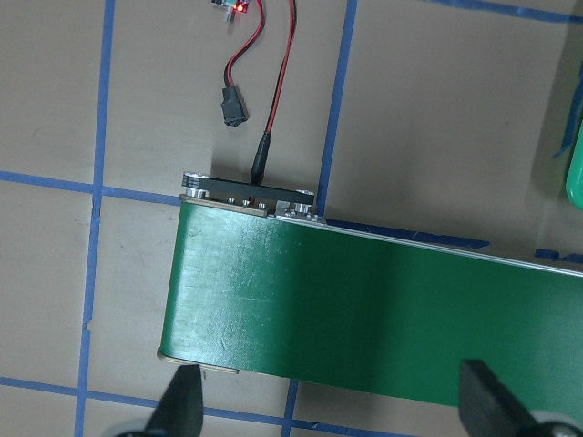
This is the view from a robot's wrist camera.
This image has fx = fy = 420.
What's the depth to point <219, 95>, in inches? Point <219, 95> sits about 17.2 in away.
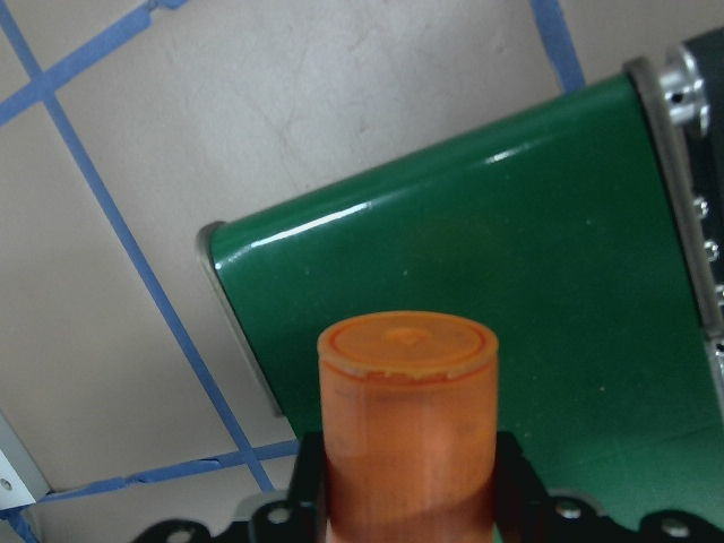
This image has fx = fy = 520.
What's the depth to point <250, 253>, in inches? Point <250, 253> sits about 7.4 in away.
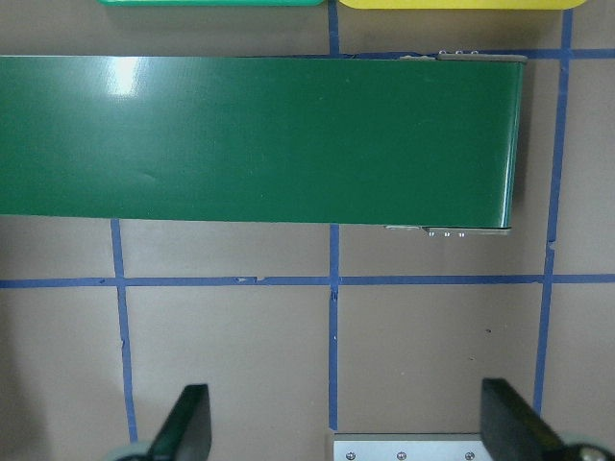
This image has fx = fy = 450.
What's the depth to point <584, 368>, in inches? Point <584, 368> sits about 20.5 in away.
